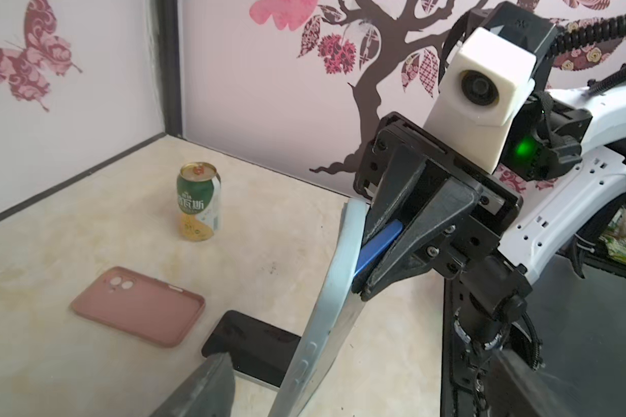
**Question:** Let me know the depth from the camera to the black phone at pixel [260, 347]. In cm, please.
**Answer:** approx. 45.1 cm

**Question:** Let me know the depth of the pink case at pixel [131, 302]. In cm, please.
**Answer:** approx. 46.7 cm

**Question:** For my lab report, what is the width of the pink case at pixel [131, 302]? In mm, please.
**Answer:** approx. 78 mm

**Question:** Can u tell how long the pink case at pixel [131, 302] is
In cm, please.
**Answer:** approx. 15.8 cm

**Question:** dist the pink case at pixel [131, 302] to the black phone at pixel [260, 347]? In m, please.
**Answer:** approx. 0.188 m

